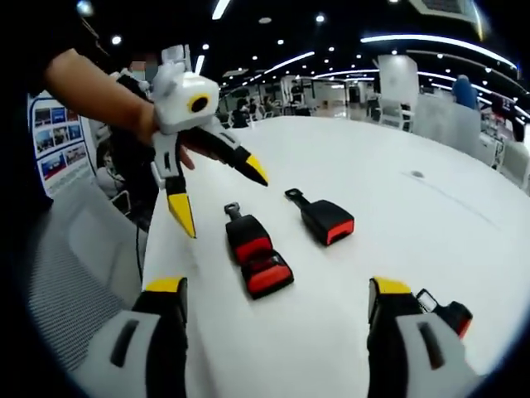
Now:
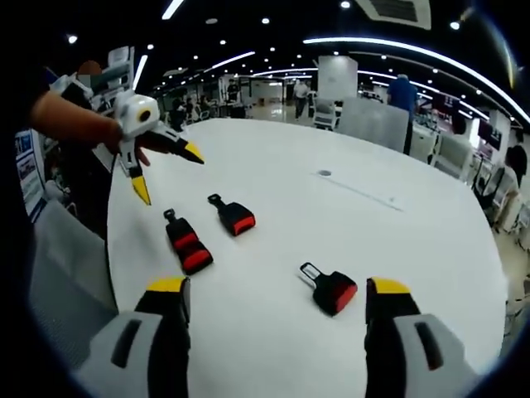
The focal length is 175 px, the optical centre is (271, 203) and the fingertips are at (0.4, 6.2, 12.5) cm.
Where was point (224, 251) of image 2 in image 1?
[310, 266]
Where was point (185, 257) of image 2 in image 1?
[251, 272]
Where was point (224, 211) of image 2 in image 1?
[311, 210]
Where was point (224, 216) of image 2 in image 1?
[311, 218]
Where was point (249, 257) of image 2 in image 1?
[347, 278]
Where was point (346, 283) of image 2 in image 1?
[465, 317]
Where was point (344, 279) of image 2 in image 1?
[463, 311]
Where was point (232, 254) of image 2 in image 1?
[322, 271]
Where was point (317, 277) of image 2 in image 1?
[435, 309]
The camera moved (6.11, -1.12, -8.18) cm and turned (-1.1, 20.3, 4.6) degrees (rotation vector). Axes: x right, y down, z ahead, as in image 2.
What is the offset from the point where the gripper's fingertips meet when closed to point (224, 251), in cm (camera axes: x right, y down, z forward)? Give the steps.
In image 1: (310, 266)
Lens distortion: too large to triangulate
Depth ≈ 28.2 cm
Right of the camera ≈ -8.1 cm
Down from the camera ≈ 8.1 cm
From the fingertips = (right, down, depth) - fingertips = (-8.1, 8.1, 28.2) - (0.4, 6.2, 12.5) = (-8.5, 1.9, 15.7) cm
If I closed now, would that point be between the fingertips? no
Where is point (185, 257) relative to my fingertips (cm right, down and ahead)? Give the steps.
In image 1: (251, 272)
Lens distortion: too large to triangulate
Depth ≈ 23.4 cm
Right of the camera ≈ -13.1 cm
Down from the camera ≈ 8.2 cm
From the fingertips = (right, down, depth) - fingertips = (-13.1, 8.2, 23.4) - (0.4, 6.2, 12.5) = (-13.5, 2.0, 10.9) cm
If I closed now, would that point be between the fingertips? no
